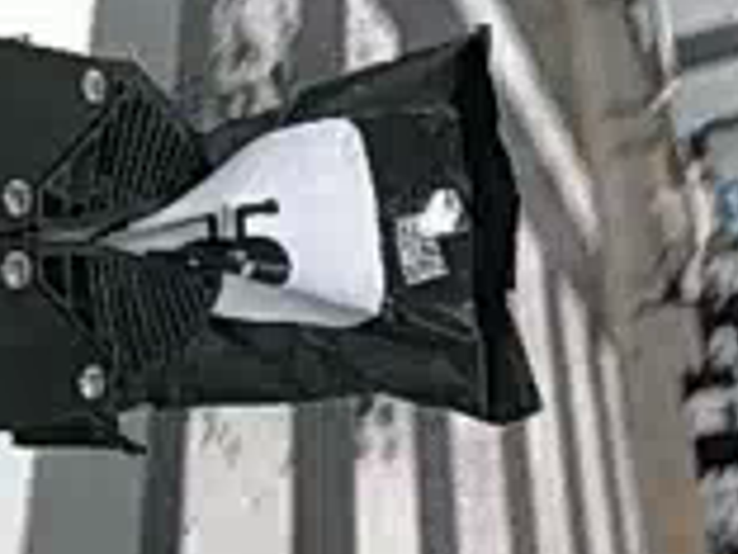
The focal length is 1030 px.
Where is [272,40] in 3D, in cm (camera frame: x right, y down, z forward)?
(-24.1, -61.8, 272.3)

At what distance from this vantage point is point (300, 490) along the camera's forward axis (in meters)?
2.365

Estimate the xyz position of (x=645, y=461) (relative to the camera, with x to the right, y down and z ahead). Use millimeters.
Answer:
(1799, 1199, 6522)

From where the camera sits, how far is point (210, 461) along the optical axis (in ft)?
6.731

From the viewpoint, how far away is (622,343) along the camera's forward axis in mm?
6734

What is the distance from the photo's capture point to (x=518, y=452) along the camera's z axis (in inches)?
160.71

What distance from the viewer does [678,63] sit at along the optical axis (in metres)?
7.967

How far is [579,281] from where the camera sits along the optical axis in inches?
237.61

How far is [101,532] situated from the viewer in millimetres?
1726

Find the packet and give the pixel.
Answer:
[437, 234]

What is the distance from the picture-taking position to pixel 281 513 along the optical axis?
226.8cm
